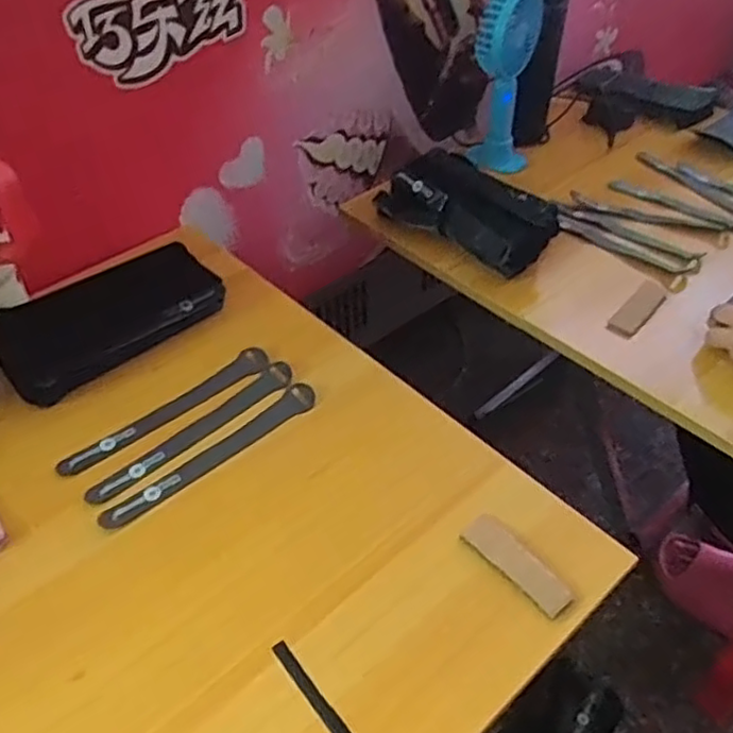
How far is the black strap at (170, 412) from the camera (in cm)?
60.0
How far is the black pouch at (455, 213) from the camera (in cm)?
81.1
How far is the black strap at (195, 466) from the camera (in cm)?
56.4
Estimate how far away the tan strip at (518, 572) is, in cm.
49.3
